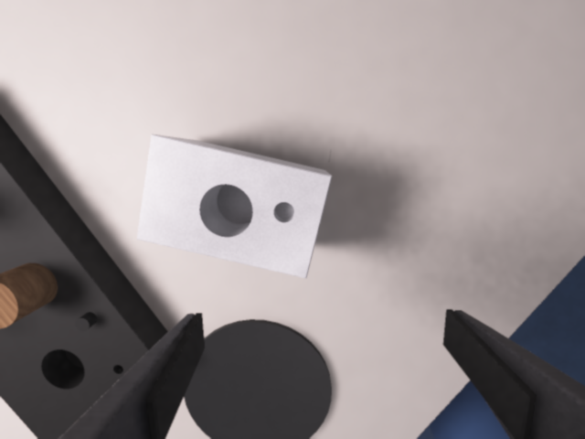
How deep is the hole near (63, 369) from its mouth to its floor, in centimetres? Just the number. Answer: 2.0
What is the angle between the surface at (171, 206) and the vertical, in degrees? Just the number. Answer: 90
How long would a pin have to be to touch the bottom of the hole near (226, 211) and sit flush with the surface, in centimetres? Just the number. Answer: 3.0
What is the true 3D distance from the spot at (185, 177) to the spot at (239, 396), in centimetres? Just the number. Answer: 15.7
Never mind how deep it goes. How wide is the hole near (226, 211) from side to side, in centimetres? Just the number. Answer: 2.4
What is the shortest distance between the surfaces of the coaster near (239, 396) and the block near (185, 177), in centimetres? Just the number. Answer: 5.4
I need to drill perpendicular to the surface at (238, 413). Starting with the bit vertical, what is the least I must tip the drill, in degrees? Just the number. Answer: 0
